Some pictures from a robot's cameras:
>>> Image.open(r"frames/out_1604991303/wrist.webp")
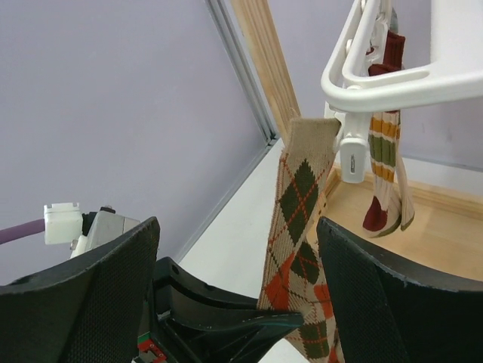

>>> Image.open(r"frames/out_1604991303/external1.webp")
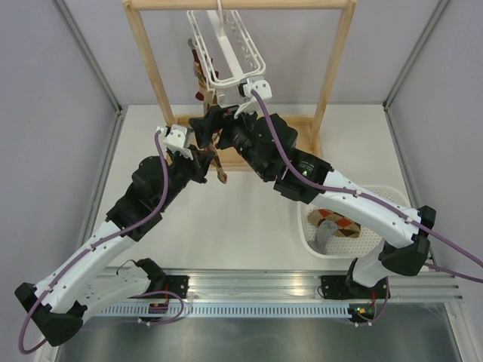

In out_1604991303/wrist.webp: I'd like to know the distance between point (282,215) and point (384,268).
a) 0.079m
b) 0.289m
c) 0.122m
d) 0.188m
c) 0.122m
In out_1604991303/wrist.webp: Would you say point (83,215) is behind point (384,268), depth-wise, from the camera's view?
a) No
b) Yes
b) Yes
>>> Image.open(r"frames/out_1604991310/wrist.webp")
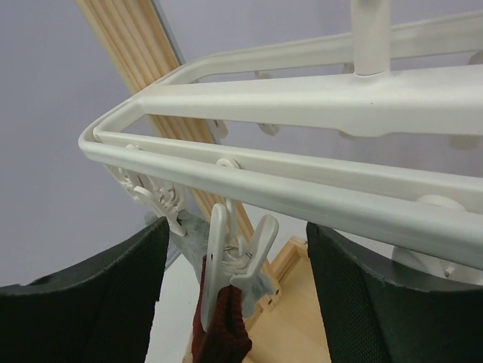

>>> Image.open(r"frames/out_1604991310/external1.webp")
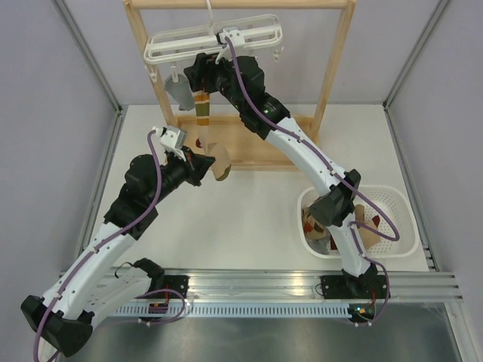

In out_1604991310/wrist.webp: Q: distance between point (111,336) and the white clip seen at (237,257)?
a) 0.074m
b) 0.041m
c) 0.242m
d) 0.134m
a) 0.074m
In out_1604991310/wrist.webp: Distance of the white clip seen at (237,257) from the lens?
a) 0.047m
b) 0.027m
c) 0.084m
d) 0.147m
d) 0.147m
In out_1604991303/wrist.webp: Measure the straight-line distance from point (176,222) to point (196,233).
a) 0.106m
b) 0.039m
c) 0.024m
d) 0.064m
d) 0.064m
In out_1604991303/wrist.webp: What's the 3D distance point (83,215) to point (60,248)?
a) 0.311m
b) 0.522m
b) 0.522m
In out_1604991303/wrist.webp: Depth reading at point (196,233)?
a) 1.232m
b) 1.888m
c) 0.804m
c) 0.804m
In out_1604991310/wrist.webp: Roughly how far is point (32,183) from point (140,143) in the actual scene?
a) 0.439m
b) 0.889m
a) 0.439m
